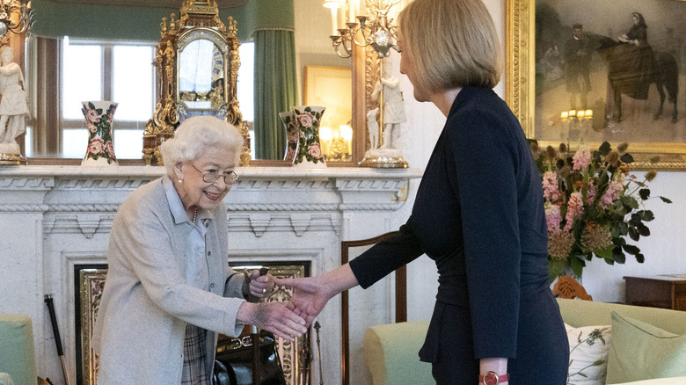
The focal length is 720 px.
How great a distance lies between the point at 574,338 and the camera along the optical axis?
3.04 meters

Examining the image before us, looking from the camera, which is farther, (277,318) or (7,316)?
(7,316)

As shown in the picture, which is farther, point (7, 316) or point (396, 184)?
point (396, 184)

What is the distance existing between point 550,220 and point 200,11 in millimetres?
2208

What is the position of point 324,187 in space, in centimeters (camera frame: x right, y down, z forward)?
(-10, -3, 411)

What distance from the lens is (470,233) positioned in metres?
1.41

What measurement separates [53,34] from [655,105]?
12.4 ft

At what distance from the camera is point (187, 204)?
7.47 ft

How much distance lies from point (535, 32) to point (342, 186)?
63.2 inches

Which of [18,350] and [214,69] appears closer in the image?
[18,350]

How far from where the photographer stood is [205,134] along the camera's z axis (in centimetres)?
224

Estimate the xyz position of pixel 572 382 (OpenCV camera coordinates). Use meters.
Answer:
(0.95, 0.79, 2.98)

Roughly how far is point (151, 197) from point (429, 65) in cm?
104

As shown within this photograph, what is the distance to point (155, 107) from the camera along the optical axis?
13.0ft

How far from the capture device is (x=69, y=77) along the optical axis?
387 cm

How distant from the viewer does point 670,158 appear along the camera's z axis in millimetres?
4777

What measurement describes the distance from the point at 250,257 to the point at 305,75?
1098 mm

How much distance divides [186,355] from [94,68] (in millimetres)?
2168

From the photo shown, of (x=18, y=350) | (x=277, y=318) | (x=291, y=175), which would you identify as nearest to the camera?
(x=277, y=318)

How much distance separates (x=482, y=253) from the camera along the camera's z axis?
1.40 m

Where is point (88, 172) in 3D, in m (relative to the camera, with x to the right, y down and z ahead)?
(-1.28, -0.10, 3.62)

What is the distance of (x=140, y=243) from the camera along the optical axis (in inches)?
83.2

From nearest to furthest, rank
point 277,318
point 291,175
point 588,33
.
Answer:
point 277,318 → point 291,175 → point 588,33
